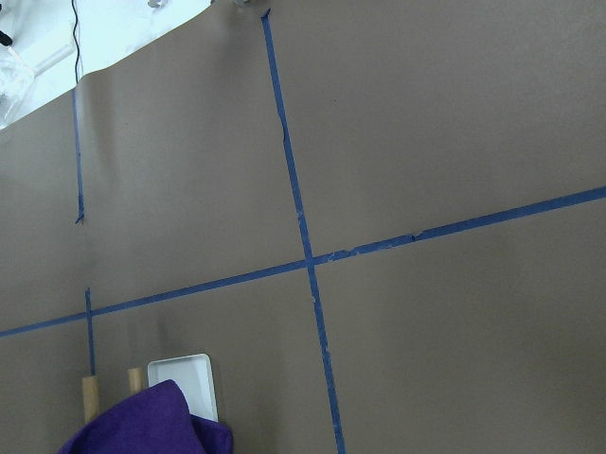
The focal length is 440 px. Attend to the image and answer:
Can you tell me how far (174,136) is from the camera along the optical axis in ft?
2.146

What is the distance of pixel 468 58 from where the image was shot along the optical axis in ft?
1.535

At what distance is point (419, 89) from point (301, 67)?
0.528 ft

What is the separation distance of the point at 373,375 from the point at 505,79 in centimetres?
34.1

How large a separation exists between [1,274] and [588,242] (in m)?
0.940

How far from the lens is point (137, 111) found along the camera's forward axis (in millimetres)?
698

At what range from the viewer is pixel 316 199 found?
1.751ft

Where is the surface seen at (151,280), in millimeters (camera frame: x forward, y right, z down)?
(646, -226, 81)

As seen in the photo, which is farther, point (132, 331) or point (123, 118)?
point (123, 118)

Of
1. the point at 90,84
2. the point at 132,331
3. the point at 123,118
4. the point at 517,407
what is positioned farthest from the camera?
the point at 90,84

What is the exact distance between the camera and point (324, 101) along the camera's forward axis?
54.3 centimetres

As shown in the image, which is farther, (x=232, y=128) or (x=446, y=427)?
(x=232, y=128)

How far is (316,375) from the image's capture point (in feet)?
1.669

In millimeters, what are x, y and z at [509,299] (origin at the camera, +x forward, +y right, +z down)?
(424, 199, 72)

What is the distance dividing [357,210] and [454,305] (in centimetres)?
14.9

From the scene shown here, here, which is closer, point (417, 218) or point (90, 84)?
point (417, 218)

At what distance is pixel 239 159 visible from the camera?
23.41 inches

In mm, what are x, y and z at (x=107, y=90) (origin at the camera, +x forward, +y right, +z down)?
(738, -332, -228)

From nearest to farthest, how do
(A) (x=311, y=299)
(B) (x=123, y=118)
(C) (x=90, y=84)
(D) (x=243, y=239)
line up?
(A) (x=311, y=299) < (D) (x=243, y=239) < (B) (x=123, y=118) < (C) (x=90, y=84)

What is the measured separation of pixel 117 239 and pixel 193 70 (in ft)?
0.940

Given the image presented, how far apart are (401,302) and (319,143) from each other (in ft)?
0.704

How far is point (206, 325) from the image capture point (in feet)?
1.936

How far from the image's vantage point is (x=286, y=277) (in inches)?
21.32
